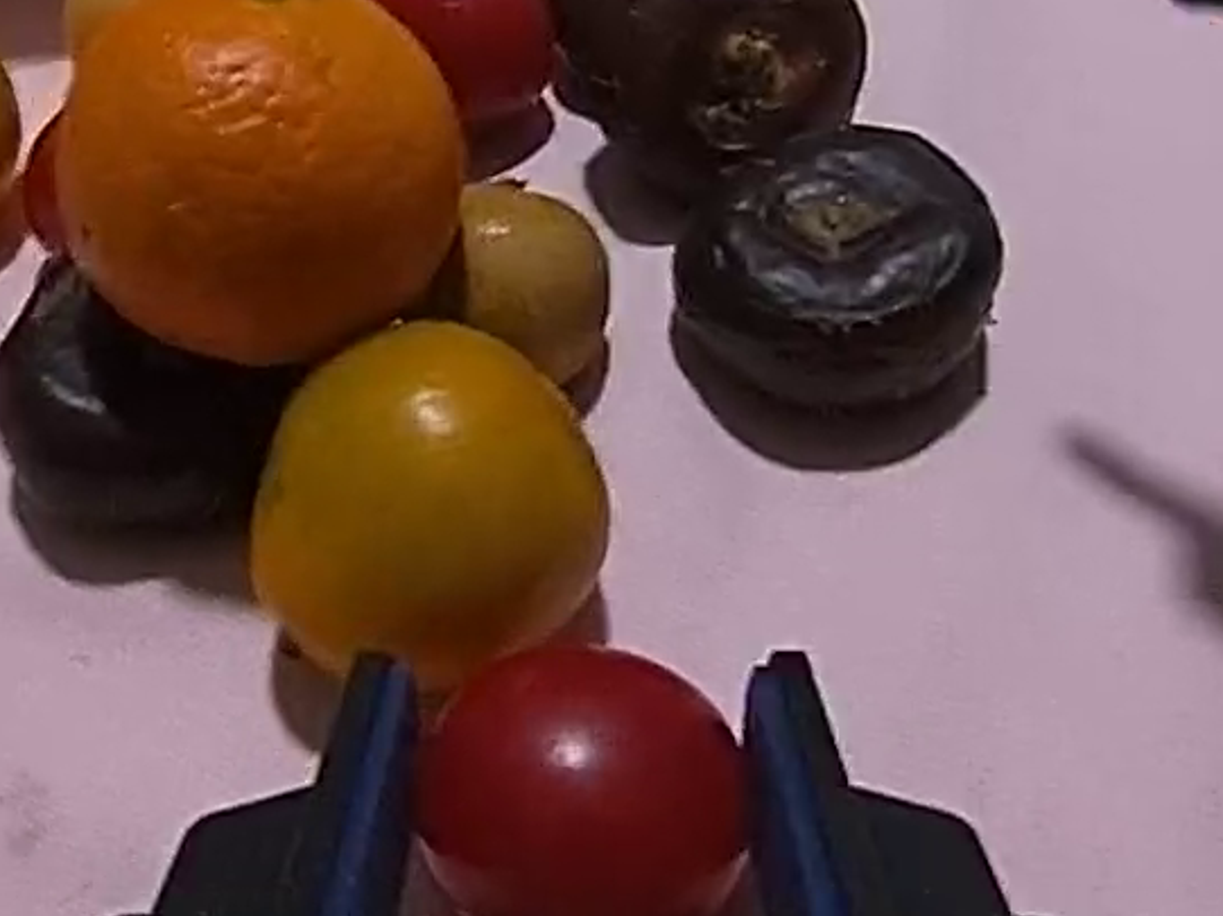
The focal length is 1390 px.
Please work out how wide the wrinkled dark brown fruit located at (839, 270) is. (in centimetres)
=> 4.1 cm
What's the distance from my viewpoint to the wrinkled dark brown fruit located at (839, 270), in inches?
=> 6.5 in
